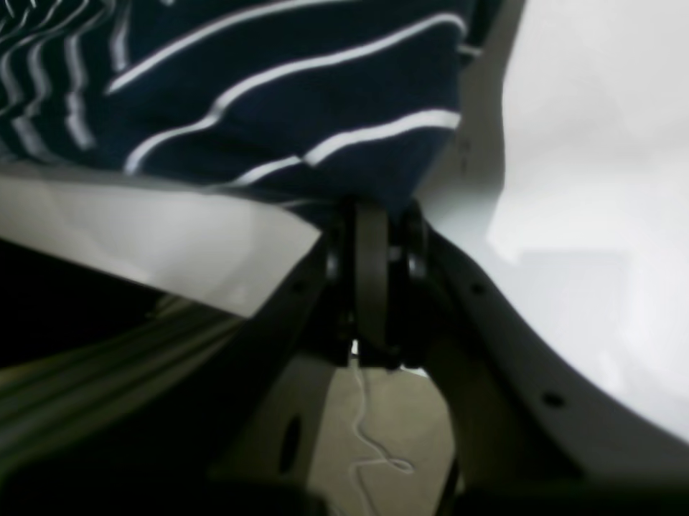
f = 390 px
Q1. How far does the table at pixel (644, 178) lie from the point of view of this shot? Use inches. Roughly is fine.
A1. 6 in

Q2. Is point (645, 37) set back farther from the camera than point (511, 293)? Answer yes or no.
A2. no

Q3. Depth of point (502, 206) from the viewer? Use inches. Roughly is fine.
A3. 7 in

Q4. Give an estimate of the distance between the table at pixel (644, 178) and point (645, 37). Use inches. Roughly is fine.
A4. 2 in

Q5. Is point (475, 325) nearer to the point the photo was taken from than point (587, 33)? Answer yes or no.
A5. yes

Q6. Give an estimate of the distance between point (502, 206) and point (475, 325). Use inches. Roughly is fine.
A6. 5 in

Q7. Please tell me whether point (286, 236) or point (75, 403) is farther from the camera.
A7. point (75, 403)

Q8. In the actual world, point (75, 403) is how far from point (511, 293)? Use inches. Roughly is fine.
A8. 13 in

